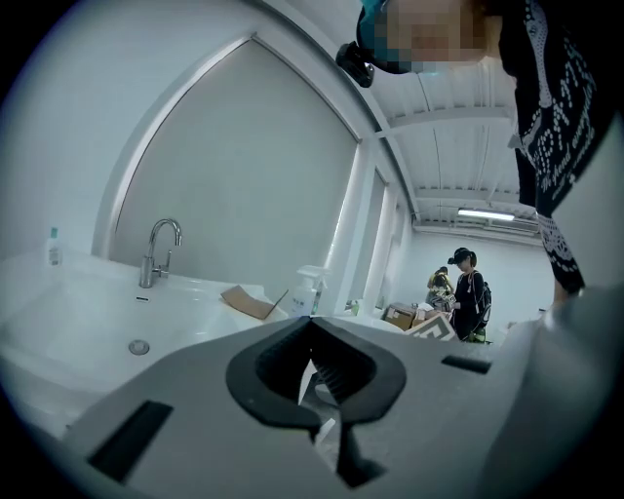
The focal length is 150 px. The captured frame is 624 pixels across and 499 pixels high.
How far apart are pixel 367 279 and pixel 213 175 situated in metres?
2.443

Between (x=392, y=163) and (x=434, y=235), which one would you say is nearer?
(x=392, y=163)

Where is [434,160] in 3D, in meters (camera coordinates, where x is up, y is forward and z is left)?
(1.456, 1.874, -2.186)

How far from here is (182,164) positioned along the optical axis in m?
0.547

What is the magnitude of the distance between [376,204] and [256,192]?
2.094 meters

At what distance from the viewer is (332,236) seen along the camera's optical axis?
1537 mm

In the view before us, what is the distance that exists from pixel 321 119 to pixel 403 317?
10.626 feet

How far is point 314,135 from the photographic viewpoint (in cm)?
116.0

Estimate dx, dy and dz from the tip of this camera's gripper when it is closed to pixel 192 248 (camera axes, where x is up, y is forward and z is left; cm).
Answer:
(2.9, 54.6, 62.5)

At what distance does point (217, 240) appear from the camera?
752 millimetres

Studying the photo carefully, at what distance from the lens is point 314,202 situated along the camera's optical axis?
4.171 ft

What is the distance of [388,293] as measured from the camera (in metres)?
2.843

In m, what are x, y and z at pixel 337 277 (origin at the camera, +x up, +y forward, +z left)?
(-0.339, 1.431, -0.289)

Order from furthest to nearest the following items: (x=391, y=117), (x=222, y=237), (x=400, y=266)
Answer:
1. (x=400, y=266)
2. (x=391, y=117)
3. (x=222, y=237)

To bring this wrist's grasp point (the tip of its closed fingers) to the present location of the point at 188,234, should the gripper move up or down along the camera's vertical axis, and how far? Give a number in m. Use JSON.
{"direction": "up", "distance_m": 0.101}

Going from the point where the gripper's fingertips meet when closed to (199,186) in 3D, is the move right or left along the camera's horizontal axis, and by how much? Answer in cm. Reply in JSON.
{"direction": "left", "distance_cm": 58.4}

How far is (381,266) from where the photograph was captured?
2.281 m

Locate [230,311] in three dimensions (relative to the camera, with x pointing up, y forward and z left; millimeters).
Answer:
(-256, 483, 295)

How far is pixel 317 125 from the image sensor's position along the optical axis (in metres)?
1.164

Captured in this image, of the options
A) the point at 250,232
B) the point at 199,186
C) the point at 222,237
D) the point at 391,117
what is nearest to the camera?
the point at 199,186

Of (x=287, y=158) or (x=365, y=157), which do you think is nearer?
(x=287, y=158)

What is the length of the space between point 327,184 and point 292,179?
0.438 meters

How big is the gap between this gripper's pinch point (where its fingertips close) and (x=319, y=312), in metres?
1.480

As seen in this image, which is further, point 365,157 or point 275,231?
point 365,157

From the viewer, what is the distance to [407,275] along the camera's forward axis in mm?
3354

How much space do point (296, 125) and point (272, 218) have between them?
813 millimetres

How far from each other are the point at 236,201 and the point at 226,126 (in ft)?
1.538
